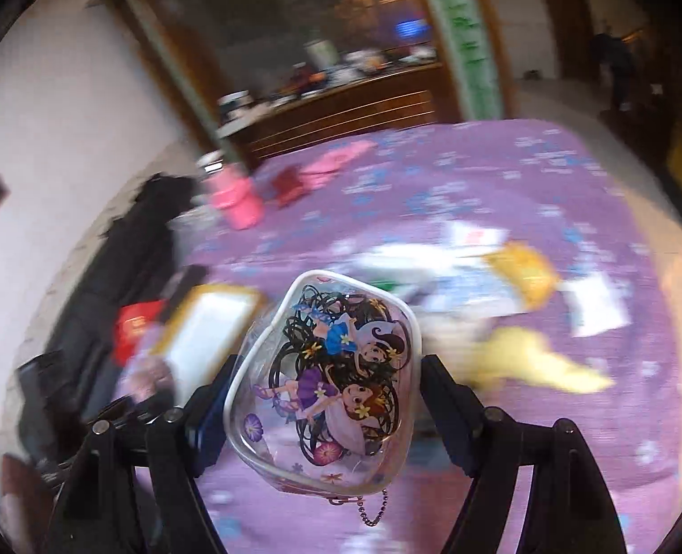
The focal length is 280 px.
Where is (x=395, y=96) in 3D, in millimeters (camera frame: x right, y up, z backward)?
(237, 771, -973)

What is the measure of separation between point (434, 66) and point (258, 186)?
86.5 cm

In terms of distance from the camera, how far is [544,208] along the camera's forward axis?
0.301 meters

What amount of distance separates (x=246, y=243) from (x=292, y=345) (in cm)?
47.9

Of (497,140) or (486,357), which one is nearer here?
(486,357)

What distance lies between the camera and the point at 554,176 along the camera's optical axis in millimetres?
349

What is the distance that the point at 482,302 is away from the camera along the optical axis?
252 millimetres

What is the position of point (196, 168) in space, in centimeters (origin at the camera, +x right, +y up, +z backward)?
(-101.8, 77.9, -165.7)

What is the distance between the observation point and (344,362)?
4.20 inches

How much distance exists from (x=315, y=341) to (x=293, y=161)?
27.78 inches

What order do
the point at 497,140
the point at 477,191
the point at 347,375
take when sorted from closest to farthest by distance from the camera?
the point at 347,375
the point at 477,191
the point at 497,140

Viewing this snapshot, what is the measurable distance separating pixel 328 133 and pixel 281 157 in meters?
0.511

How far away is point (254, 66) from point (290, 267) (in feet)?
4.608

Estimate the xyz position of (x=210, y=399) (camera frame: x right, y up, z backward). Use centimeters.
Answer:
(-4.6, -4.3, -8.2)

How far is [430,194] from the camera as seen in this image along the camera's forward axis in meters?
0.433

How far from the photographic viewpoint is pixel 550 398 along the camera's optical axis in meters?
0.183

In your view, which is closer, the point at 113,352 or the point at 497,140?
the point at 497,140

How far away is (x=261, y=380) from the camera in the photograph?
0.099 metres

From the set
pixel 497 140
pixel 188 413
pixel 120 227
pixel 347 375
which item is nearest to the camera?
pixel 188 413

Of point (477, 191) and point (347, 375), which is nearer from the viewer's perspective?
point (347, 375)

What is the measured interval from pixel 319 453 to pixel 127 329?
3.917ft

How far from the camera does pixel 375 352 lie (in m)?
0.111

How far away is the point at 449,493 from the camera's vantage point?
0.169 meters
